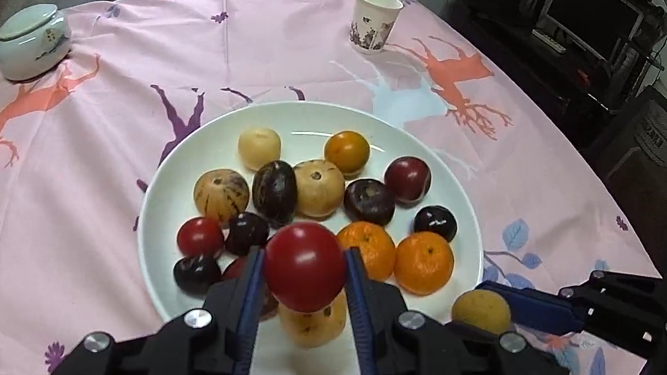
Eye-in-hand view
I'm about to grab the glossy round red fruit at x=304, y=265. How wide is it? 27mm
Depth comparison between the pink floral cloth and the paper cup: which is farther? the paper cup
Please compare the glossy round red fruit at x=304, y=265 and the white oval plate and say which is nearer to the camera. the glossy round red fruit
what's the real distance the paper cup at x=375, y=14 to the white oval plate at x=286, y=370 425mm
